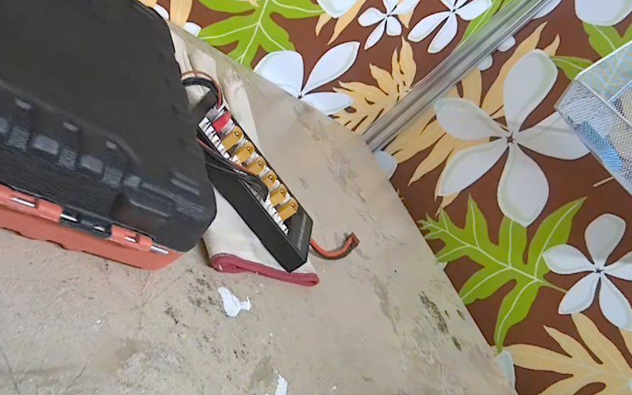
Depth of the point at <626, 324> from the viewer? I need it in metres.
0.755 metres.
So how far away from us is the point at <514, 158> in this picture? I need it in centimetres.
87.9 centimetres.
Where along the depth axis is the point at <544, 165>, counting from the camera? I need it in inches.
33.6 inches.
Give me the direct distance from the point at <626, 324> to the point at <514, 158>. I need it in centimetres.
27.9 centimetres.
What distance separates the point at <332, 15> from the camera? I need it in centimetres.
72.3 centimetres.
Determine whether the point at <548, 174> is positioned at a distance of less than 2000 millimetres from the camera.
Yes.
